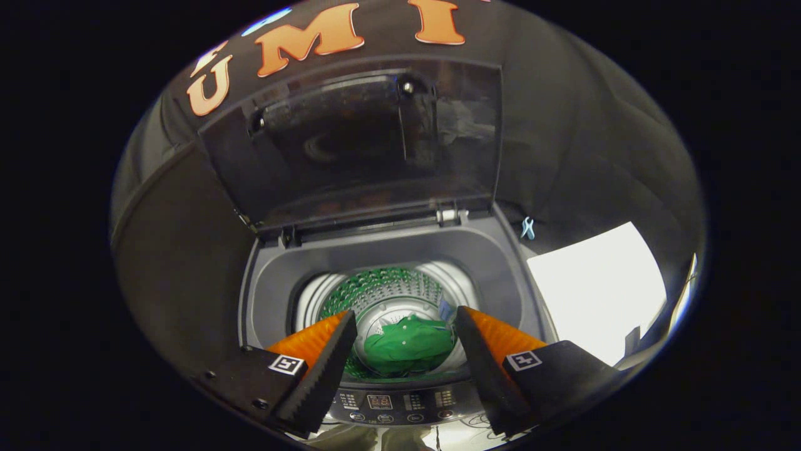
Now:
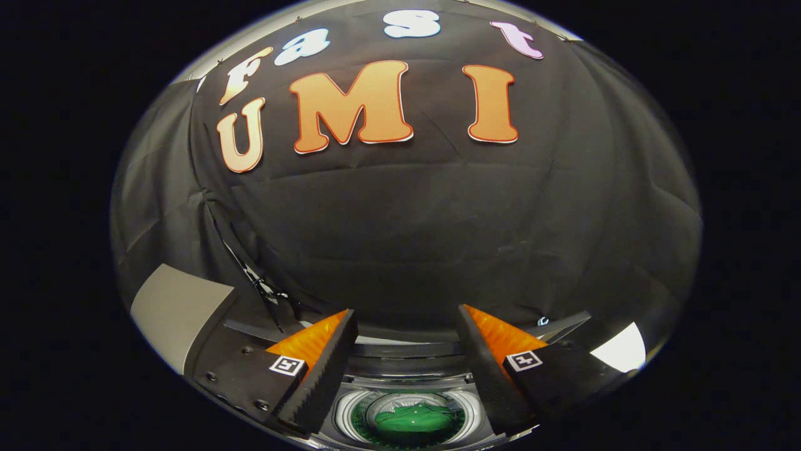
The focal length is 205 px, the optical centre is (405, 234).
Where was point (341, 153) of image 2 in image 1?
[299, 67]
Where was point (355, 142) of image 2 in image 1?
[312, 56]
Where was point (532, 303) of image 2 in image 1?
[513, 199]
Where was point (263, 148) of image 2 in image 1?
[228, 86]
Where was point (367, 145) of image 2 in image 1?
[322, 56]
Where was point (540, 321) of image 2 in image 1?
[525, 222]
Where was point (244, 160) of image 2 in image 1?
[211, 101]
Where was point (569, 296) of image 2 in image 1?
[550, 196]
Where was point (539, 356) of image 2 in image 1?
on the gripper
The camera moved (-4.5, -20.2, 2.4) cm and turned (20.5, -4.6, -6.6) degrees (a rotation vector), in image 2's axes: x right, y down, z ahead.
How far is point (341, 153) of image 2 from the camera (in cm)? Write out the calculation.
Match in image 1: (299, 67)
Lens distortion: too large to triangulate
Depth ≈ 56.5 cm
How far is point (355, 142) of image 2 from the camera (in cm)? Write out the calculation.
Match in image 1: (312, 56)
Lens distortion: too large to triangulate
Depth ≈ 54.4 cm
